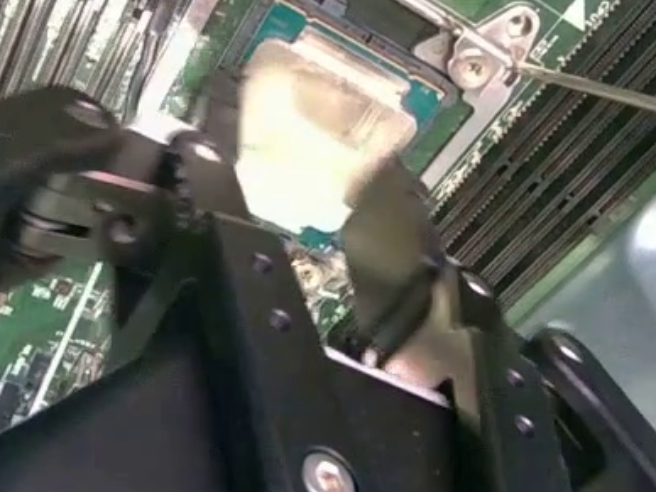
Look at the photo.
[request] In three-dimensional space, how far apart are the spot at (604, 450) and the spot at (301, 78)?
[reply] Estimated: 92 mm.
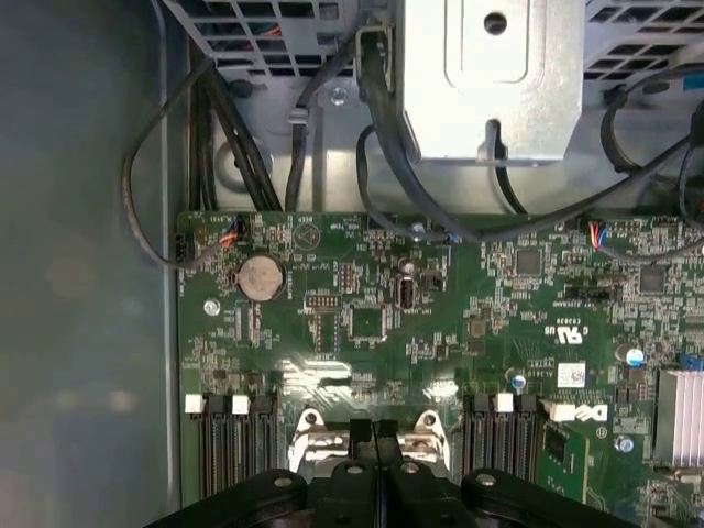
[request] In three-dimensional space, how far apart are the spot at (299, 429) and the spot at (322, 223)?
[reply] Estimated: 97 mm.
